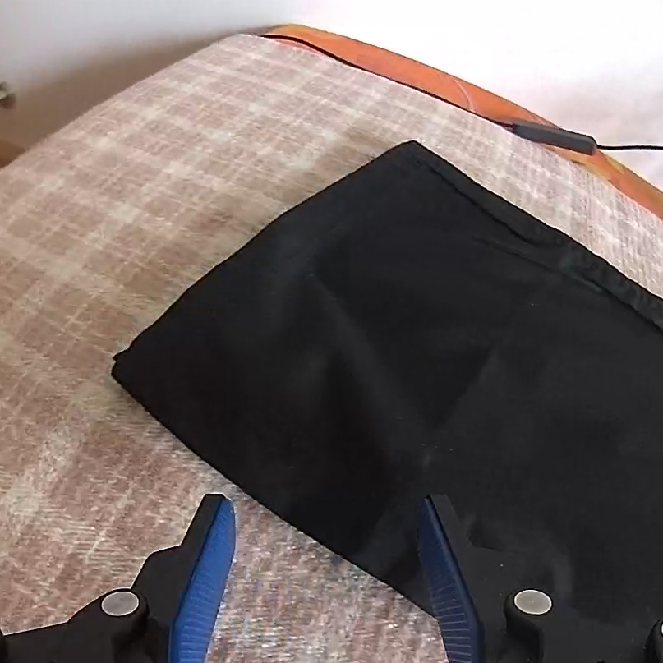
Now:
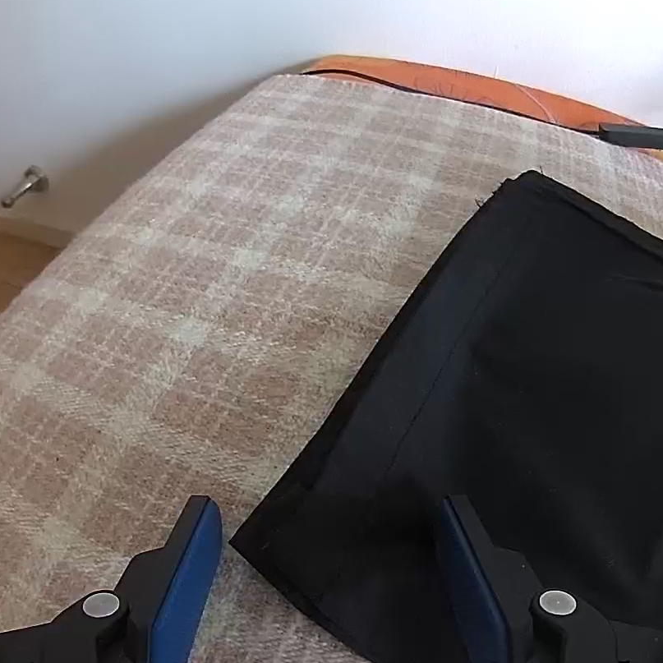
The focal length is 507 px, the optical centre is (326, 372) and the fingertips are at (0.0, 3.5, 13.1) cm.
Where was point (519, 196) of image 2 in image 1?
[392, 160]
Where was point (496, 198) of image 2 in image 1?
[381, 157]
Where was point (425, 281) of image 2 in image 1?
[303, 203]
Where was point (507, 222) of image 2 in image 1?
[374, 177]
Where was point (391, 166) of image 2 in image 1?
[310, 120]
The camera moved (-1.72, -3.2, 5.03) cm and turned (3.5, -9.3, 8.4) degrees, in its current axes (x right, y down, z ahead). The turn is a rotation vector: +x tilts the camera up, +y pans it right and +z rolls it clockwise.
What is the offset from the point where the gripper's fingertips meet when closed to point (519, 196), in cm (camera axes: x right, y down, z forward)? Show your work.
Match in image 1: (392, 160)
Lens distortion: too large to triangulate
Estimated depth ≈ 21.1 cm
Right of the camera ≈ 8.9 cm
Down from the camera ≈ -8.1 cm
Offset = (right, down, depth) - fingertips = (8.9, -8.1, 21.1) - (0.0, 3.5, 13.1) = (8.9, -11.6, 8.0) cm
Between the fingers? no
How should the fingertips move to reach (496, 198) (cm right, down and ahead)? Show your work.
Match in image 1: (381, 157)
Lens distortion: too large to triangulate
Estimated depth ≈ 21.0 cm
Right of the camera ≈ 7.7 cm
Down from the camera ≈ -7.9 cm
Offset = (right, down, depth) - fingertips = (7.7, -7.9, 21.0) - (0.0, 3.5, 13.1) = (7.7, -11.4, 7.9) cm
Between the fingers? no
